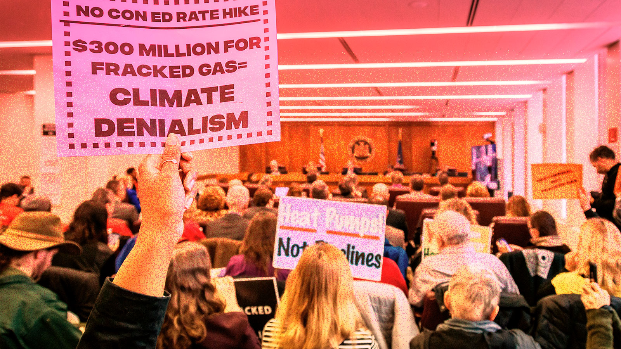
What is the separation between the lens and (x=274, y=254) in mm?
3080

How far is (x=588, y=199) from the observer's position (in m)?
4.69

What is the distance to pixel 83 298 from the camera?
279cm

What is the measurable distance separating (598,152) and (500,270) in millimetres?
2517

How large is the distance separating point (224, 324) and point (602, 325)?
1.53 metres

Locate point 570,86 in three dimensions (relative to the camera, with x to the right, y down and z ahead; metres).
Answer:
(4.46, -1.51, 8.68)

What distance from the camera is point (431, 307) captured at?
2.77 meters

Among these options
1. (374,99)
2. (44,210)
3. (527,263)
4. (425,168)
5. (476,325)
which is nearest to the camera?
(476,325)

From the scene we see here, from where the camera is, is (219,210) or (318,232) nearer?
(318,232)

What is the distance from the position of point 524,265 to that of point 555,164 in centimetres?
183

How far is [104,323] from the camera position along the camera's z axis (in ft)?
2.42

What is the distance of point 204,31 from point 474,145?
20.1m

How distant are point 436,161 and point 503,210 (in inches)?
504

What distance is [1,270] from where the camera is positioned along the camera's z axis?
200 cm

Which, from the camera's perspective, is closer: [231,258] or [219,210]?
[231,258]

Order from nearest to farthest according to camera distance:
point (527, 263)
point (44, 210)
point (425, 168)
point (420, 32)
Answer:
point (527, 263)
point (44, 210)
point (420, 32)
point (425, 168)

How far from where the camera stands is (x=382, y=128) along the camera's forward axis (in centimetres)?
2022

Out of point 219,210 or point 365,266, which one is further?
point 219,210

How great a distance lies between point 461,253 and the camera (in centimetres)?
310

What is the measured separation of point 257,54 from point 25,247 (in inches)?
59.8

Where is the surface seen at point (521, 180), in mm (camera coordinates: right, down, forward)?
(5804, 155, 13977)

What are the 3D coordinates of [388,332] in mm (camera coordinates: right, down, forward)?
(396, 800, 2570)

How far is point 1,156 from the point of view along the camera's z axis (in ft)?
38.2
